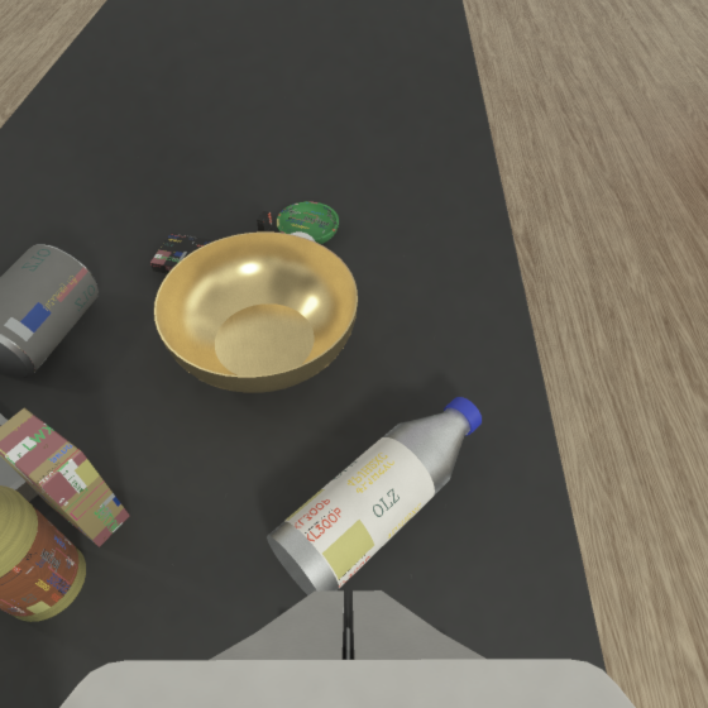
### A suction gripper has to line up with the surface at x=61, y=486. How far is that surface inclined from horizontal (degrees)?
90 degrees

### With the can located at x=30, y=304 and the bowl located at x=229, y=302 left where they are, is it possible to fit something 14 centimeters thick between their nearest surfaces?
no

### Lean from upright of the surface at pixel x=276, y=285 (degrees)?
52 degrees

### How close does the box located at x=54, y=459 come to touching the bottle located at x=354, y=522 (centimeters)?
12 centimeters

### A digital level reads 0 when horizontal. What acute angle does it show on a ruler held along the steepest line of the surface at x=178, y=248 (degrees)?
0 degrees

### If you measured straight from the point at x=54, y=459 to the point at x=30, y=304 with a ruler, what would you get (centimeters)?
20 centimeters

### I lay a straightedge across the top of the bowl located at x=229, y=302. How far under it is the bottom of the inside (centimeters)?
6 centimeters

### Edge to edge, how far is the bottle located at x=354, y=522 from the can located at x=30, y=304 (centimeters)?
27 centimeters

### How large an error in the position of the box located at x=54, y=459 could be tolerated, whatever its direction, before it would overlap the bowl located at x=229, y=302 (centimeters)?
11 centimeters

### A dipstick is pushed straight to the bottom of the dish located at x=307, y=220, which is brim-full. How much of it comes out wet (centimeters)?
1 centimeter

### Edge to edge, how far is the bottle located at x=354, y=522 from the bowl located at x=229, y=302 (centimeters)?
8 centimeters

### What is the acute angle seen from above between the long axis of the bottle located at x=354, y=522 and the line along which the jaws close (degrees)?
43 degrees

